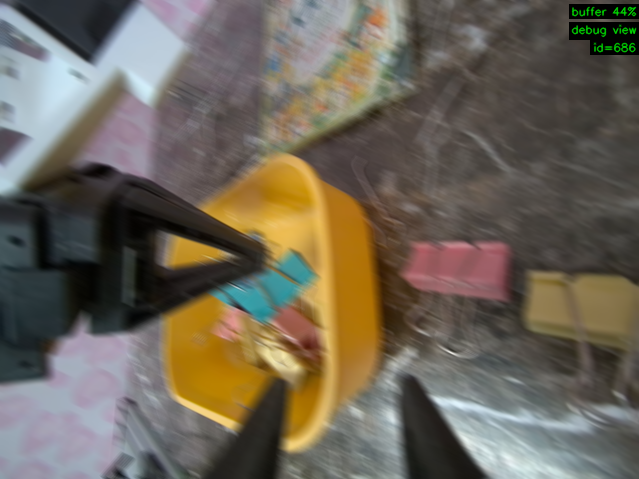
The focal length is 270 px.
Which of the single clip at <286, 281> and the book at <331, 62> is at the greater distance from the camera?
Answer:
book
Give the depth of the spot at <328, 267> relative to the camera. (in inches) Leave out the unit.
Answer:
5.3
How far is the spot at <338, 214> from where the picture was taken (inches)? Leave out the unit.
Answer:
6.0
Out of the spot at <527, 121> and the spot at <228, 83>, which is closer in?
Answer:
spot at <527, 121>
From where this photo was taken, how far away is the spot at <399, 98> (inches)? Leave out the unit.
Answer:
7.6
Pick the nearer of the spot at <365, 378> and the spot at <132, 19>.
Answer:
spot at <132, 19>
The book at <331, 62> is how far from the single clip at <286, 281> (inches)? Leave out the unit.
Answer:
7.2
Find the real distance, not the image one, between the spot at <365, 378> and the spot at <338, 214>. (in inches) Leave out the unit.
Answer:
3.6
